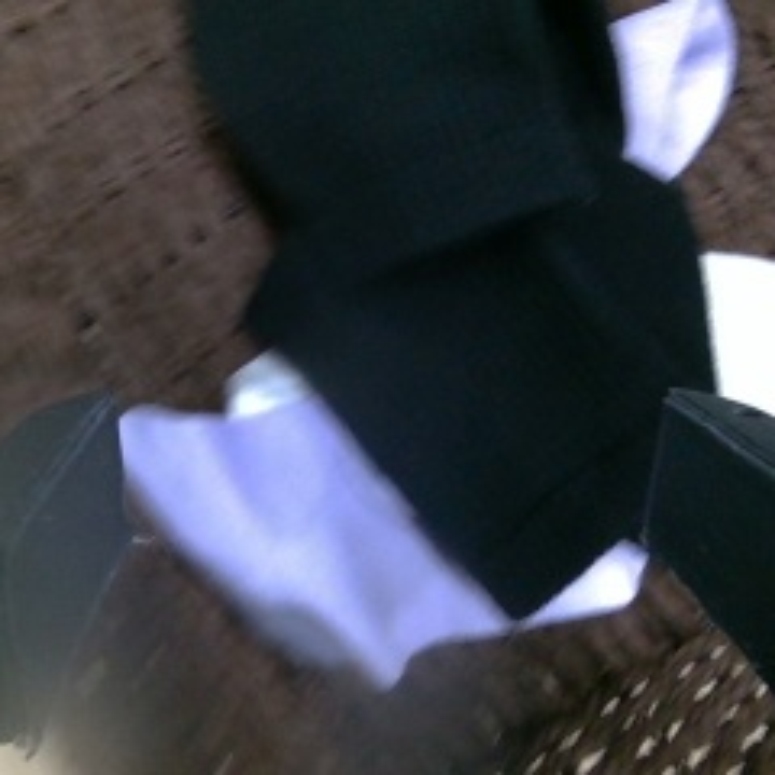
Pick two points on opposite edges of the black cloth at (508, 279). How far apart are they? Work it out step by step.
Physical size ≈ 12.2 cm
Edge pixels: (252, 329), (696, 244)
Size in pixels = sqrt((696 - 252)^2 + (329 - 244)^2) = 452 px
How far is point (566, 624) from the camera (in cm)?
21.9
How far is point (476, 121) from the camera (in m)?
0.155
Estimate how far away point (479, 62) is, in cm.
15.4
